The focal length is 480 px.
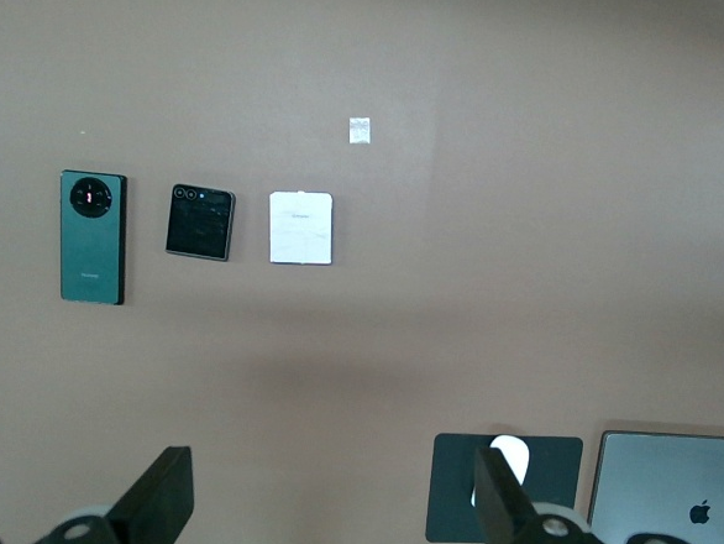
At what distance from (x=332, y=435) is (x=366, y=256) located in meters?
0.242

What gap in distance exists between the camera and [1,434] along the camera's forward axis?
0.609 metres

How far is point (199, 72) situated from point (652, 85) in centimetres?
54.7

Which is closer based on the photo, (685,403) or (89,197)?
(89,197)

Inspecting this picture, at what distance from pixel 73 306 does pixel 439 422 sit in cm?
48.9

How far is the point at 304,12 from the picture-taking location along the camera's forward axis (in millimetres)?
552

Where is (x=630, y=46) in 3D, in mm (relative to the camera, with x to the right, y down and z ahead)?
(325, -273, 575)

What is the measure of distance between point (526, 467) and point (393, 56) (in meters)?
0.562

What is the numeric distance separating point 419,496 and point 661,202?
502 millimetres

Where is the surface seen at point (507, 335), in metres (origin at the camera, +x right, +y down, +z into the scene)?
(0.190, 0.083, 0.622)

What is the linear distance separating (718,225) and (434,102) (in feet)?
1.328

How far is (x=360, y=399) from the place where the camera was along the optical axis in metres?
0.626

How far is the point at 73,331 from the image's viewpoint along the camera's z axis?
1.954 feet

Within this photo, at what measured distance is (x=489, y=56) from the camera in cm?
57.0

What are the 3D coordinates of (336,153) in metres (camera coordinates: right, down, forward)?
(-0.030, -0.142, 0.579)

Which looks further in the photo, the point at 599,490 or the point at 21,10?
the point at 599,490

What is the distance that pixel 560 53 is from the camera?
0.573m

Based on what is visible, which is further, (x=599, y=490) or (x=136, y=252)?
(x=599, y=490)

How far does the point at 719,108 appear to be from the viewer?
59.2cm

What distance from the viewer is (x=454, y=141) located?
583 millimetres

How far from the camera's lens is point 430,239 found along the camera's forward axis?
1.966 feet
